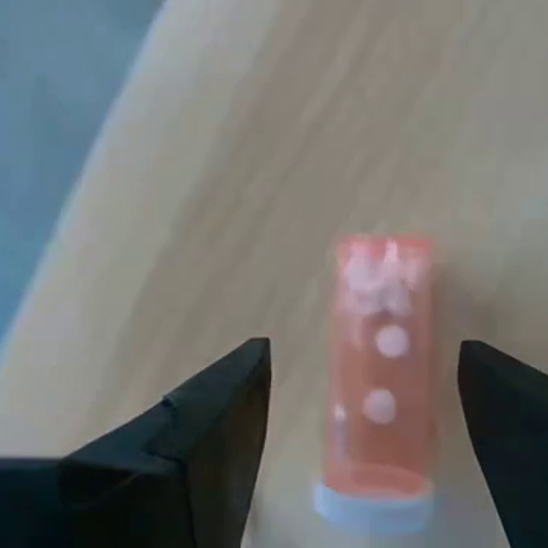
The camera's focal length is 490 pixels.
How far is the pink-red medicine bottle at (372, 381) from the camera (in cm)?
12.0
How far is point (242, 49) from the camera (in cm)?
13.2
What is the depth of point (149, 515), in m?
0.046
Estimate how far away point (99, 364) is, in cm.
13.6
